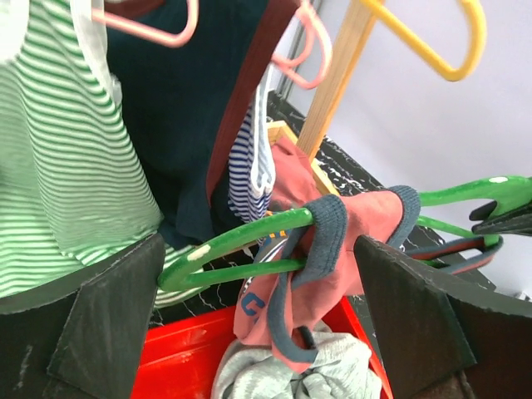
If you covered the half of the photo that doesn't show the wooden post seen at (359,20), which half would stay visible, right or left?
right
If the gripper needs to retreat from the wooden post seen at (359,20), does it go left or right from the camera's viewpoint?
left
